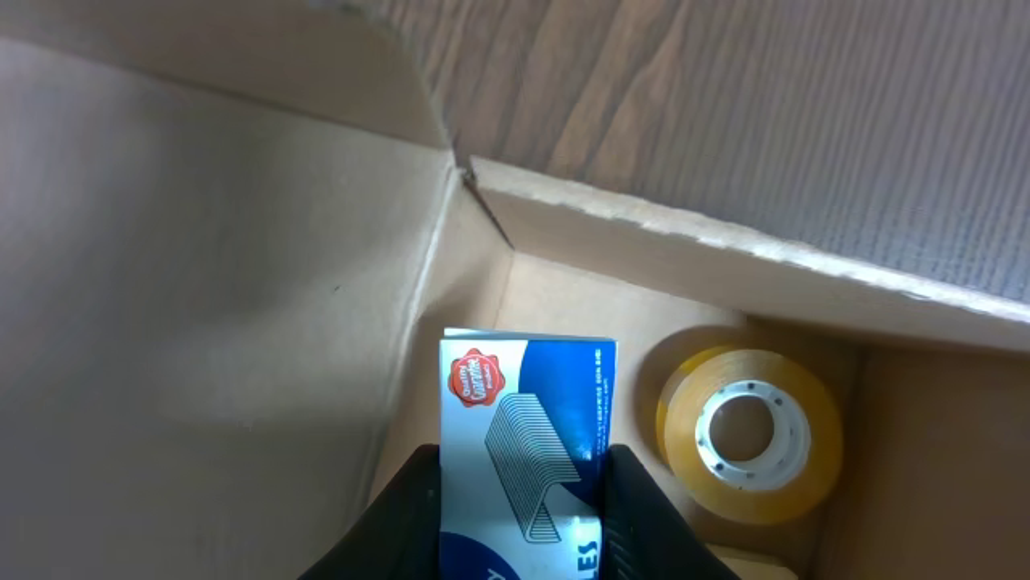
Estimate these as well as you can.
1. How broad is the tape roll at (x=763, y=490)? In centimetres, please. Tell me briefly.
Side to side, the width of the tape roll at (x=763, y=490) is about 5.9 centimetres.
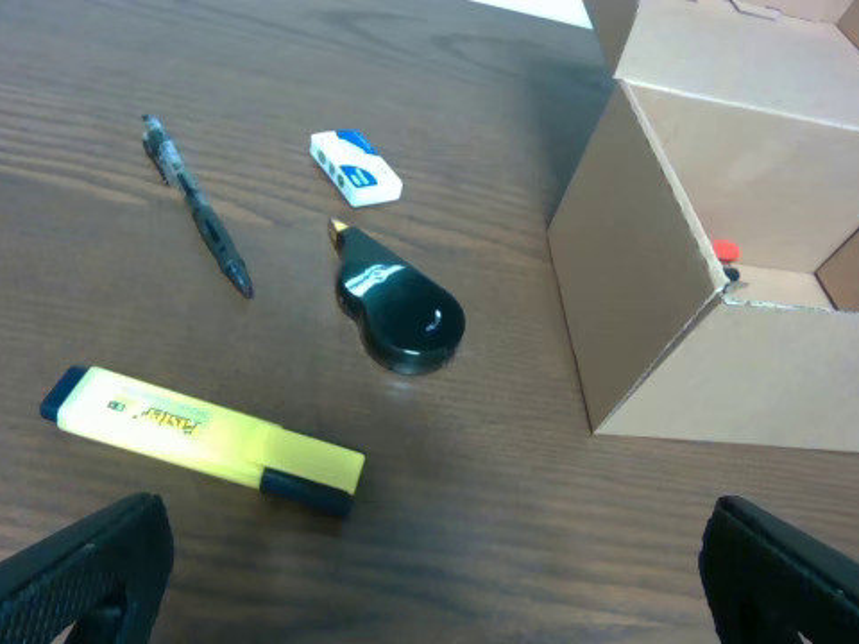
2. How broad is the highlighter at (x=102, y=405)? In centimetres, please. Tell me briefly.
Side to side, the width of the highlighter at (x=102, y=405) is about 2.3 centimetres.
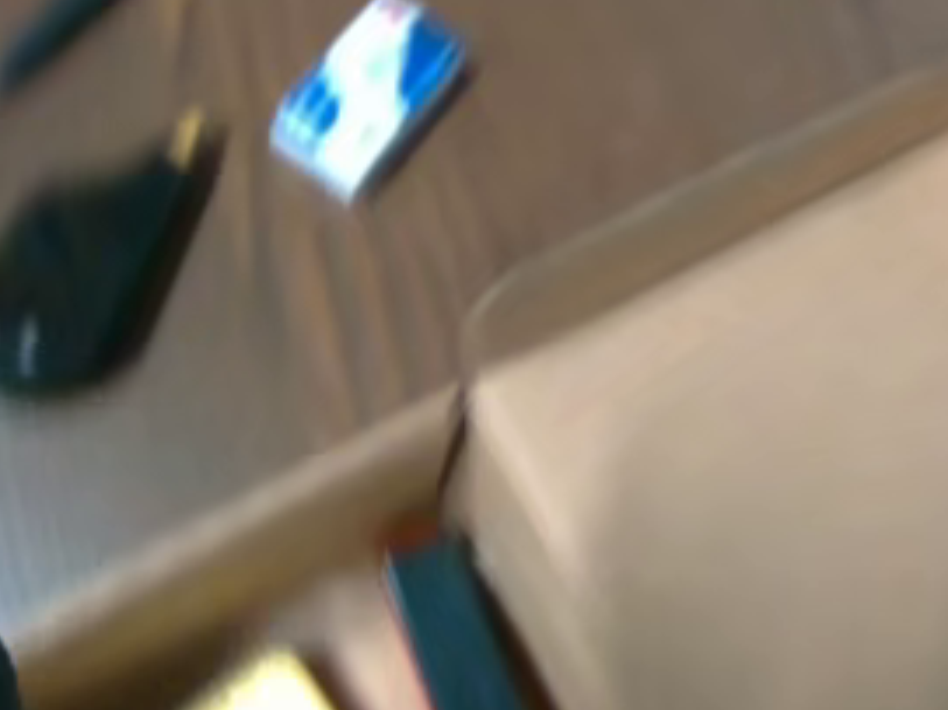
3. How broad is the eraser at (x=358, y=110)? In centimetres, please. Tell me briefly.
Side to side, the width of the eraser at (x=358, y=110) is about 3.5 centimetres.
